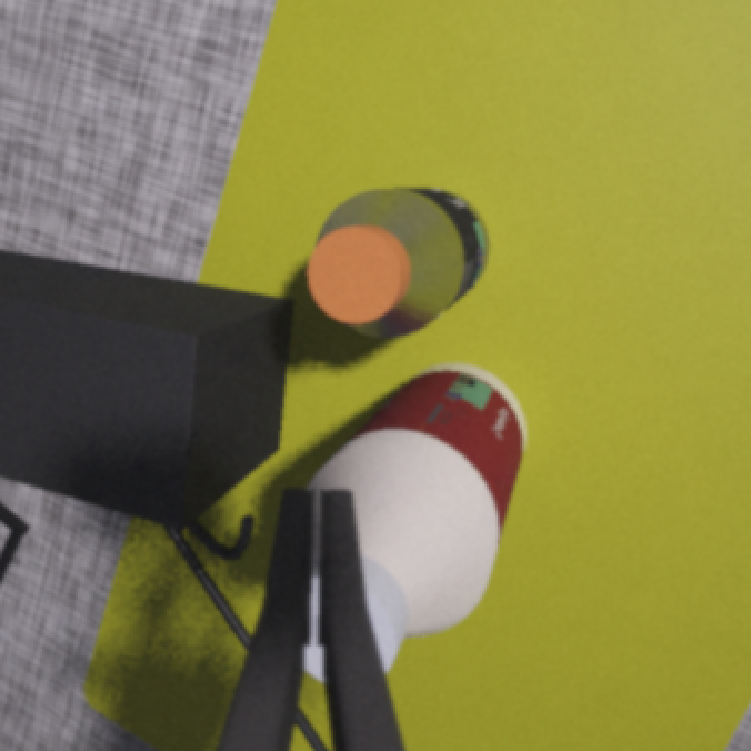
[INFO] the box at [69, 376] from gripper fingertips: 7.5 in.
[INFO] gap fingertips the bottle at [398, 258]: 4.3 in.
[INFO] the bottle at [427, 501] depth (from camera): 8.5 in.
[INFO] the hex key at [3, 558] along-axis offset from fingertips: 6.4 in.
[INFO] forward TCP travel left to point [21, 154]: 11.2 in.
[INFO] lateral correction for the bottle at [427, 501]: Right by 1.2 in.
